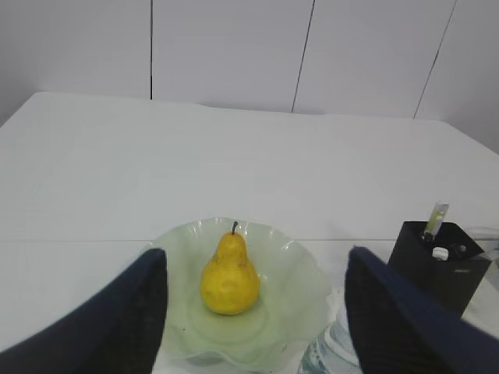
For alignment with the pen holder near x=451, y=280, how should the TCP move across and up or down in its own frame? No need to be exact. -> right 221 mm, down 195 mm
